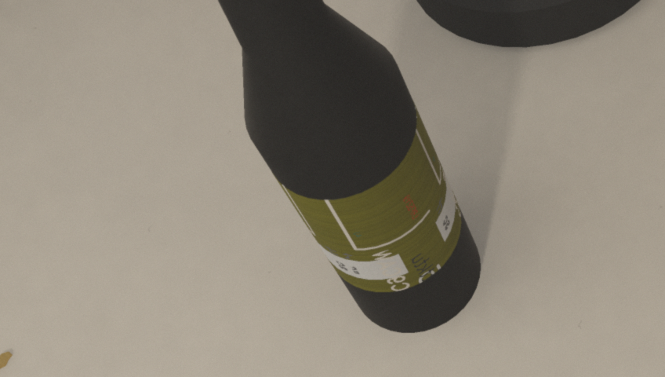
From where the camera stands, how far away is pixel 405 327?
545 mm

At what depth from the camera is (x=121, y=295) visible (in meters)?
0.61

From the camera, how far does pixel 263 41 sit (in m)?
0.40

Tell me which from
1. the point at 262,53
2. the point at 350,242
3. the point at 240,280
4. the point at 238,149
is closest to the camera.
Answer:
the point at 262,53

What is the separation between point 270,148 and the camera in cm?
44.3

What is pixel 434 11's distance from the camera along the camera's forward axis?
0.62 metres

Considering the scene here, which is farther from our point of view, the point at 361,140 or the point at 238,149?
the point at 238,149

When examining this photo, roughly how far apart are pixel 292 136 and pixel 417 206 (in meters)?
0.07

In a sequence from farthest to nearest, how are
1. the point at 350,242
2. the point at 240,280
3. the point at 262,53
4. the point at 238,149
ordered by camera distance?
the point at 238,149
the point at 240,280
the point at 350,242
the point at 262,53

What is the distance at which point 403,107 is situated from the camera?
1.467 ft

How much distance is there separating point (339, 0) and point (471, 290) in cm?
19.7

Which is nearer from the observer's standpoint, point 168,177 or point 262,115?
point 262,115

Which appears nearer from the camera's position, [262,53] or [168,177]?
[262,53]

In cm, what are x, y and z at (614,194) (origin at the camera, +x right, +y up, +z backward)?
(12.5, -0.3, -55.4)

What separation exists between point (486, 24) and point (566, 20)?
38 millimetres

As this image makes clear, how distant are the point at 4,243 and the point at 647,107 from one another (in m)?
0.33

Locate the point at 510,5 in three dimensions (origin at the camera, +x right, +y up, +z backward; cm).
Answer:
(8.4, 8.6, -58.5)

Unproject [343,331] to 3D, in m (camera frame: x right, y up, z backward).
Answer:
(0.005, -0.064, -0.560)

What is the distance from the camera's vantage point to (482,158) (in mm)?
586

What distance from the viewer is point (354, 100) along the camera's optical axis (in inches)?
16.82

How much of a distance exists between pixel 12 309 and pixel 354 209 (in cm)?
24.0

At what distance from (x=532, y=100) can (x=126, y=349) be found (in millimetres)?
226

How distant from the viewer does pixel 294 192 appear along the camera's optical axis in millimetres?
464
